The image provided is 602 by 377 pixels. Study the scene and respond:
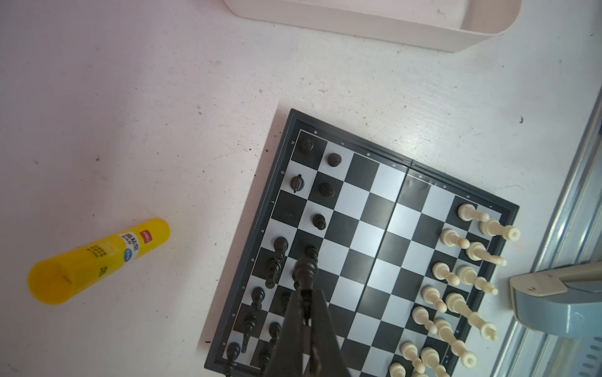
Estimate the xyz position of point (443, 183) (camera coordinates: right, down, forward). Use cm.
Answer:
(13.9, -0.2, 20.9)

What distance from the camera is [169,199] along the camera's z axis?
212 mm

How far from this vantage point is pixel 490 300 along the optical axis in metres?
0.246

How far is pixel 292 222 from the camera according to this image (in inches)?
7.92

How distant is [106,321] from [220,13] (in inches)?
12.28

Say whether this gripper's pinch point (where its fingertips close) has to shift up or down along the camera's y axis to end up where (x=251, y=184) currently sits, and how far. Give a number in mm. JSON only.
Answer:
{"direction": "up", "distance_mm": 52}

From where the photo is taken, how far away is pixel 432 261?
0.702ft

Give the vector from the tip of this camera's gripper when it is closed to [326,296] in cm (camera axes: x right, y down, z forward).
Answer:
(2.4, 5.1, 11.4)

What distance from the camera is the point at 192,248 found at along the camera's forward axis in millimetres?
217

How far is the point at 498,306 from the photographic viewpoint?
24.7 centimetres

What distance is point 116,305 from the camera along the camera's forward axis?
21.7cm

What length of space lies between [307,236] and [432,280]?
0.448ft

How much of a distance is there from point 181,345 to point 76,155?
0.208m

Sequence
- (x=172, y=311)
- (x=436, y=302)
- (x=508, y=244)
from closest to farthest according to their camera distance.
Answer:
(x=436, y=302) → (x=172, y=311) → (x=508, y=244)

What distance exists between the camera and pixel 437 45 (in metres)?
0.208

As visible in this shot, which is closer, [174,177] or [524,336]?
[174,177]

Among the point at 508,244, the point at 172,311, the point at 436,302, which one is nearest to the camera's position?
the point at 436,302

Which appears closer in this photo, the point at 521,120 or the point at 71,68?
the point at 71,68

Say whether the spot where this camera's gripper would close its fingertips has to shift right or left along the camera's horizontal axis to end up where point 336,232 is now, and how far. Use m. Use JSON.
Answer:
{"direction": "right", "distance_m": 0.033}

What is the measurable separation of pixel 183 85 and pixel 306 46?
12.6 cm

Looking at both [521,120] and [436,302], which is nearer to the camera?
[436,302]

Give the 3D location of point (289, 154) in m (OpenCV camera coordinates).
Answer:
(-0.013, -0.027, 0.197)

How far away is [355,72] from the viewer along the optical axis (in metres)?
0.215

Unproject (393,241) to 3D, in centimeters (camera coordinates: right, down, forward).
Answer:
(9.0, 5.2, 20.9)

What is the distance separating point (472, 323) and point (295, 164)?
0.689ft

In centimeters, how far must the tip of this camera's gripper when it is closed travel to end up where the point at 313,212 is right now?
11.2

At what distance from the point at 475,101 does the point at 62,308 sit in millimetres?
475
